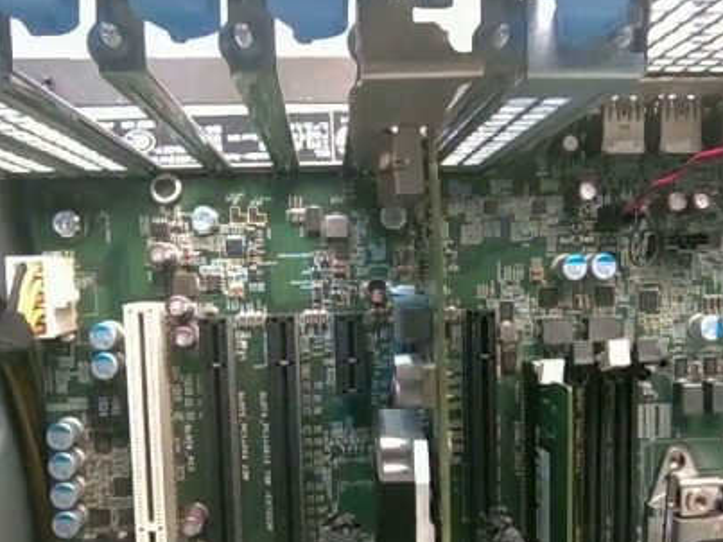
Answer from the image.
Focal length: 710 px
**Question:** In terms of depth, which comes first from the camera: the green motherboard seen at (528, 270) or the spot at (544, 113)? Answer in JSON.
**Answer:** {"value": "spot at (544, 113)"}

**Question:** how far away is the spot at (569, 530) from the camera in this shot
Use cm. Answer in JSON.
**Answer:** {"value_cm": 20}

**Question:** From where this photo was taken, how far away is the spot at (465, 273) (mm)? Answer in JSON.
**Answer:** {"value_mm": 226}

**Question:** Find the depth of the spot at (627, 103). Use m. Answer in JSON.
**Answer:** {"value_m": 0.21}

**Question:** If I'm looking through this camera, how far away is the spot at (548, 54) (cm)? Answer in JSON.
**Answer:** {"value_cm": 12}

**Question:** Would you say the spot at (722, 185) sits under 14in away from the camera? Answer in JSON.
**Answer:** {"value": true}

